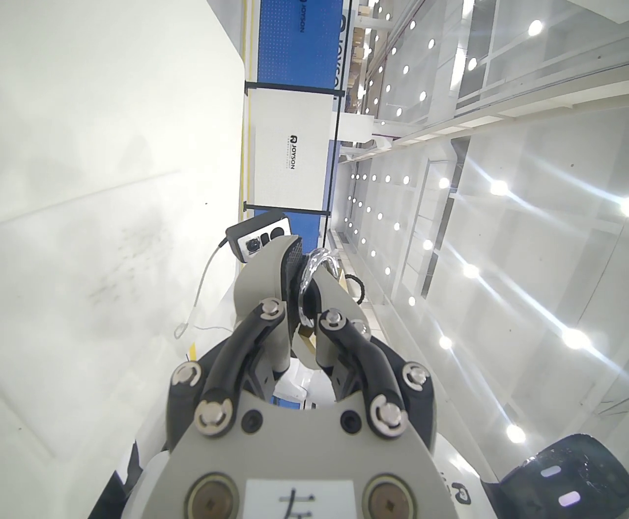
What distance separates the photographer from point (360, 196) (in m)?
7.568

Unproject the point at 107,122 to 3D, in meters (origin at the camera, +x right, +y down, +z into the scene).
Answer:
(-0.180, -0.123, 0.199)

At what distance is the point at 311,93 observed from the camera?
2.597m

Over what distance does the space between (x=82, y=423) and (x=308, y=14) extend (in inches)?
135.55

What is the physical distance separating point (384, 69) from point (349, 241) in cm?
515.9

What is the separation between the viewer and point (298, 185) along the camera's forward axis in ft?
9.774

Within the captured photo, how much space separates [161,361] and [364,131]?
6.974 meters

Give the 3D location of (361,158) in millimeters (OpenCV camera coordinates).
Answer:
(1759, -3143, 7355)

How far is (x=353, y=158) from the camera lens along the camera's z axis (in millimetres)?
7197

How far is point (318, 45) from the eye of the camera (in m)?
2.418

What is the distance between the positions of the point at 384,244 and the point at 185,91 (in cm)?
681.5

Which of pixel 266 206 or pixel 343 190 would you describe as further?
pixel 343 190

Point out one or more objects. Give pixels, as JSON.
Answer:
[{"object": "silver shackle", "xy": [306, 283]}]

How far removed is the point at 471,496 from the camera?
341mm

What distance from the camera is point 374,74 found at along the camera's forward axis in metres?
6.575

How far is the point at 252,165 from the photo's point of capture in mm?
2918

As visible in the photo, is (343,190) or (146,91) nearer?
(146,91)

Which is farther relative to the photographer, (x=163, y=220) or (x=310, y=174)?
(x=310, y=174)
